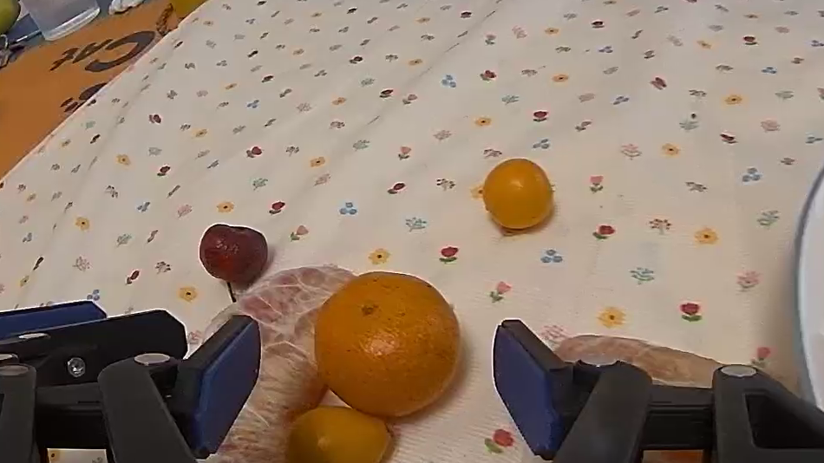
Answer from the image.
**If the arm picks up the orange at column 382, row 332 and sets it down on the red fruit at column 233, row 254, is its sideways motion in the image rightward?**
no

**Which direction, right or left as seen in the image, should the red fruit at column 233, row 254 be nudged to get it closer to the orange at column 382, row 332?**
right

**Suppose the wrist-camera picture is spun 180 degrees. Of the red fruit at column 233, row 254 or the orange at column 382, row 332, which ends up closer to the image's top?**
the orange

